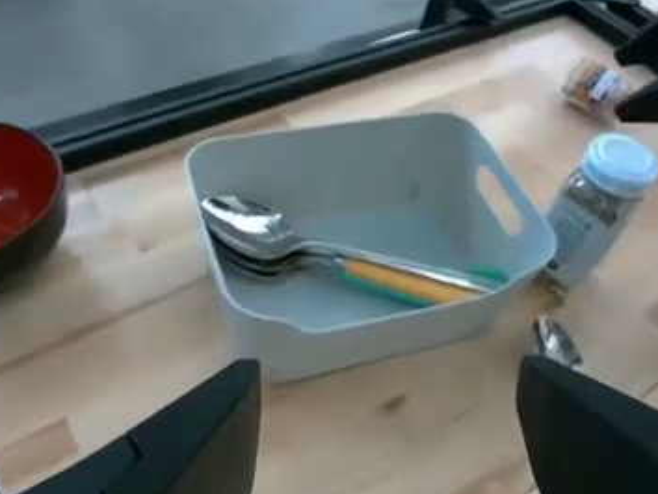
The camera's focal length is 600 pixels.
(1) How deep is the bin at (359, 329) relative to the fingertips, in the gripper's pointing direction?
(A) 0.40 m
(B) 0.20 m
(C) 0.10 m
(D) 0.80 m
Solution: B
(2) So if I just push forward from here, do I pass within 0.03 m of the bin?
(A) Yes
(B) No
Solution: B
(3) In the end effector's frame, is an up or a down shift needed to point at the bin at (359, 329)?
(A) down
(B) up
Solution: A
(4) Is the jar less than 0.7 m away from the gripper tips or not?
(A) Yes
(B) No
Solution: A
